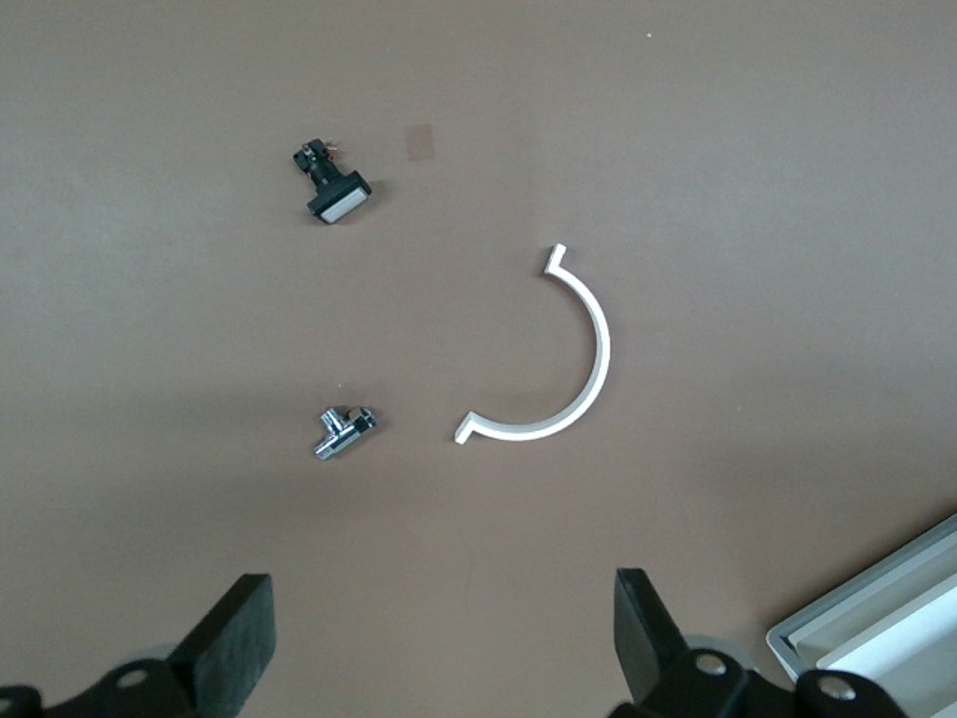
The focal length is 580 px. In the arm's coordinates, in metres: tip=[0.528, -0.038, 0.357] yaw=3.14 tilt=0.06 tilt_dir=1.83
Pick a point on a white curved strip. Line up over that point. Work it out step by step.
White curved strip: pixel (510, 433)
Spot straight below the gripper: (465, 374)
Gap right in the picture ≈ 0.040 m
Gap up in the picture ≈ -0.051 m
Picture right, in the arm's axes = (cos(yaw), sin(yaw)) = (cos(3.14), sin(3.14)) = (-1.000, 0.002)
Picture up, in the arm's axes = (-sin(yaw), cos(yaw)) = (-0.002, -1.000)
Move = gap right × picture right + gap up × picture up = 0.040 × (-1.000, 0.002) + (-0.051) × (-0.002, -1.000) = (-0.040, 0.051) m
New position = tip + move = (0.528, -0.038) + (-0.040, 0.051) = (0.488, 0.013) m
Distance to move = √((-0.040)² + 0.051²) = 0.065 m
Lined up already (within 0.02 m)? 0.065 ≥ 0.02, so no
